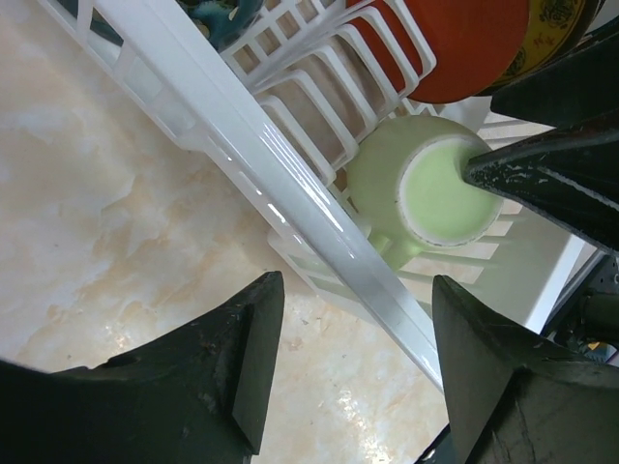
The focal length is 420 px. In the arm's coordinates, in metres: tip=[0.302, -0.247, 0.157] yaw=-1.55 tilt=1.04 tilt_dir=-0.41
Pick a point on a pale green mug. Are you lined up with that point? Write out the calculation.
Pale green mug: at (428, 213)
Where the gripper would land if it went straight down: (355, 286)
Offset right in the image ≈ 0.063 m
Offset up in the image ≈ 0.031 m
Image right, in the arm's axes = (cos(yaw), sin(yaw)) = (cos(-1.55), sin(-1.55)) = (0.021, -1.000)
Image up, in the arm's axes = (-sin(yaw), cos(yaw)) = (1.000, 0.021)
Move = offset right * image right + offset up * image up = 0.063 * (0.021, -1.000) + 0.031 * (1.000, 0.021) = (0.032, -0.062) m
New position = tip + move = (0.302, -0.247) + (0.032, -0.062) = (0.334, -0.309) m
Length of the move = sqrt(0.032^2 + (-0.062)^2) = 0.070 m
Lined up (within 0.02 m)? 0.070 >= 0.02, so no
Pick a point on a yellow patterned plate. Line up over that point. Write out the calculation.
Yellow patterned plate: at (563, 29)
Where the gripper would land if it went straight down: (355, 286)
Offset right in the image ≈ 0.173 m
Offset up in the image ≈ 0.153 m
Image right, in the arm's axes = (cos(yaw), sin(yaw)) = (cos(-1.55), sin(-1.55)) = (0.021, -1.000)
Image up, in the arm's axes = (-sin(yaw), cos(yaw)) = (1.000, 0.021)
Move = offset right * image right + offset up * image up = 0.173 * (0.021, -1.000) + 0.153 * (1.000, 0.021) = (0.157, -0.170) m
New position = tip + move = (0.302, -0.247) + (0.157, -0.170) = (0.459, -0.417) m
Length of the move = sqrt(0.157^2 + (-0.170)^2) = 0.231 m
Lined up before moving (within 0.02 m)? 0.231 >= 0.02, so no
